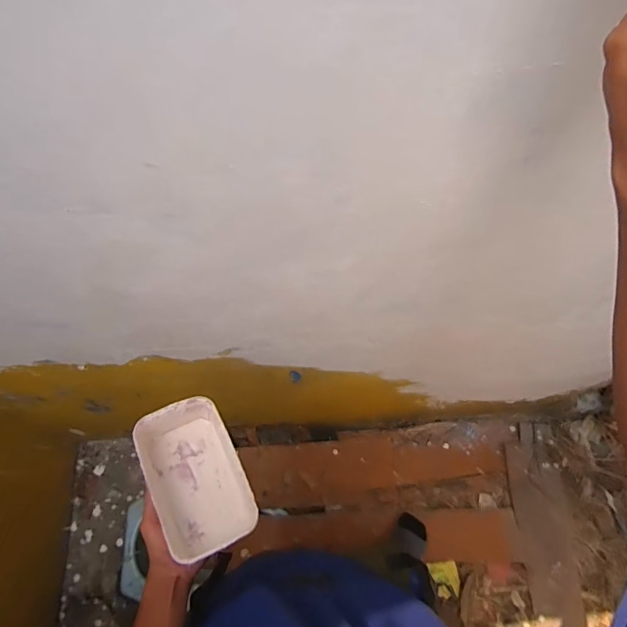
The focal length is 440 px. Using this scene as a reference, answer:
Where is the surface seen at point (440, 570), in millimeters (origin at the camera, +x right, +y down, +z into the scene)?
(390, 792, 1364)

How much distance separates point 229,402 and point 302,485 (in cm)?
35.4

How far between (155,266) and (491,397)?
3.669 ft

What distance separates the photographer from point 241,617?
463 millimetres

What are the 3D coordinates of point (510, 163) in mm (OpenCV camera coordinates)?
(198, -151, 446)

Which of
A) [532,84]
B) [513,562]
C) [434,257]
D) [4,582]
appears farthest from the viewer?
[513,562]

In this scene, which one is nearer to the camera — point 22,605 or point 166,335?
point 166,335

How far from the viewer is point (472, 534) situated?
1.420m

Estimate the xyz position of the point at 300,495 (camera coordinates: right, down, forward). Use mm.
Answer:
(-40, 576, 1400)

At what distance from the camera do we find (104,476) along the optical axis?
139.2 cm

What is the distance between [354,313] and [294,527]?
3.014 feet

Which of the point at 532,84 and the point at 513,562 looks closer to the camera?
the point at 532,84

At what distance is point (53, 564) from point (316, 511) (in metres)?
0.762

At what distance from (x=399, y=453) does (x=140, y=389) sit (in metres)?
0.914

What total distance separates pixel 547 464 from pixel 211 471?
127.7 cm

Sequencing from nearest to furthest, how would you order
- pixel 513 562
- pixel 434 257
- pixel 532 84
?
pixel 532 84 → pixel 434 257 → pixel 513 562

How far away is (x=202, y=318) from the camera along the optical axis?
710 mm

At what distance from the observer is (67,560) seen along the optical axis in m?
1.278

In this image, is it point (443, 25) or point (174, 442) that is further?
point (174, 442)

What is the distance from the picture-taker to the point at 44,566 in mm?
1240

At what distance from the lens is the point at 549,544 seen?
1.367 meters

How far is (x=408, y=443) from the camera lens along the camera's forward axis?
1.534 meters

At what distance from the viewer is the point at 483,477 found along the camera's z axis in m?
1.489
